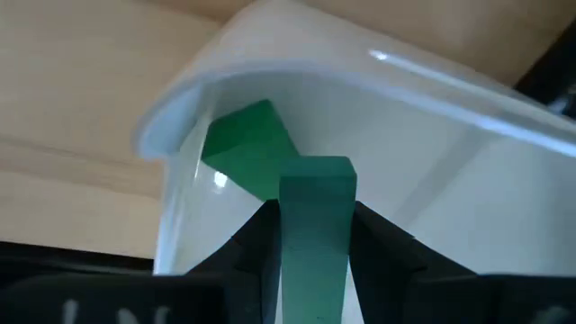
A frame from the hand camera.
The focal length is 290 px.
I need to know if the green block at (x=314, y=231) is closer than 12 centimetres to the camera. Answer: yes
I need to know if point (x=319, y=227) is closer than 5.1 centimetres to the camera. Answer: no
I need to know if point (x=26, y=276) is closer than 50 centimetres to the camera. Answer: yes
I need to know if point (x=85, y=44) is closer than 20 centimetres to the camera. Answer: yes
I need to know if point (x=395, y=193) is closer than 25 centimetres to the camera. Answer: yes
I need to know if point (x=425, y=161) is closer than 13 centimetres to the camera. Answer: no
